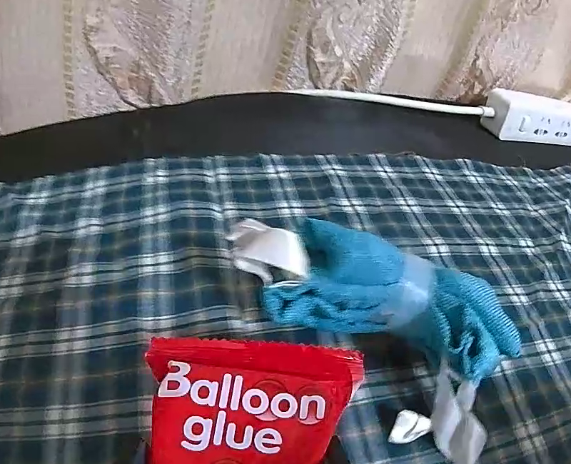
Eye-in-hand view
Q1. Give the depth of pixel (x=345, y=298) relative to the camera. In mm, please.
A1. About 157 millimeters from the camera.

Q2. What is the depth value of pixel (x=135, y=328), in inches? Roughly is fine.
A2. The camera is 7 inches from pixel (x=135, y=328).

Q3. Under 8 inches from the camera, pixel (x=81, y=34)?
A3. no

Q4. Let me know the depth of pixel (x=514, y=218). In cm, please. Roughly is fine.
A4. Around 28 centimeters.

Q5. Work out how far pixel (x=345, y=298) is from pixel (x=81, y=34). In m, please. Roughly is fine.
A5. That's roughly 0.28 meters.

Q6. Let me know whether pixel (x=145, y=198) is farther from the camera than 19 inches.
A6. no

